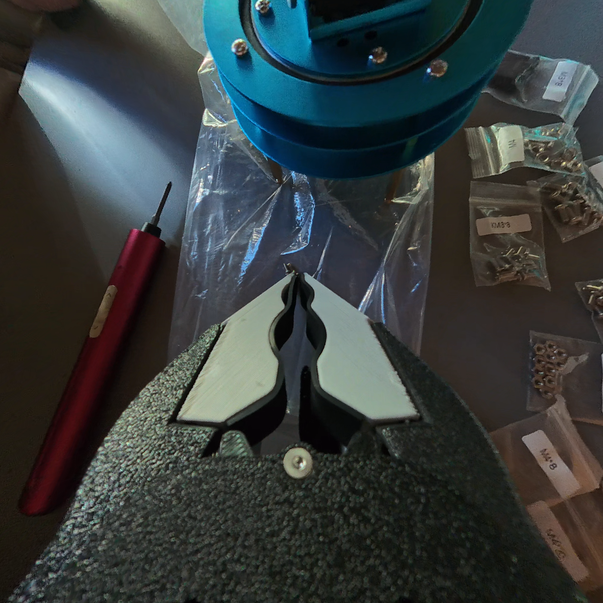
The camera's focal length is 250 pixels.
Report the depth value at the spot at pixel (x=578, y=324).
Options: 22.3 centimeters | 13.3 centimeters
13.3 centimeters

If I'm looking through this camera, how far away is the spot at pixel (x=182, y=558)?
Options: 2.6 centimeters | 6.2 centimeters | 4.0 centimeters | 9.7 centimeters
4.0 centimeters

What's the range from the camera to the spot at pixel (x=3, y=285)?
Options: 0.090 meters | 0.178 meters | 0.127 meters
0.178 meters

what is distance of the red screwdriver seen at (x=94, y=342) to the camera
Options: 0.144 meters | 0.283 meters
0.144 meters

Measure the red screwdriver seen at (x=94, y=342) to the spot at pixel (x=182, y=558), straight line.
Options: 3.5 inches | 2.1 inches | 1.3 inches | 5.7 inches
5.7 inches

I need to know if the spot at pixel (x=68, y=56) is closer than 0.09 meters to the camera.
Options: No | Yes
No

